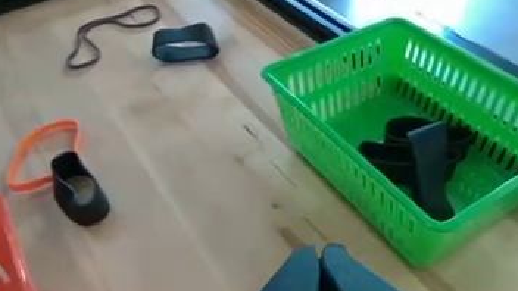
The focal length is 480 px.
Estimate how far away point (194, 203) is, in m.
0.296
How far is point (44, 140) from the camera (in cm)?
34.6
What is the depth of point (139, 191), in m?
0.305
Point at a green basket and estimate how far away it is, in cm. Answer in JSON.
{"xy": [387, 72], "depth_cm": 34.1}
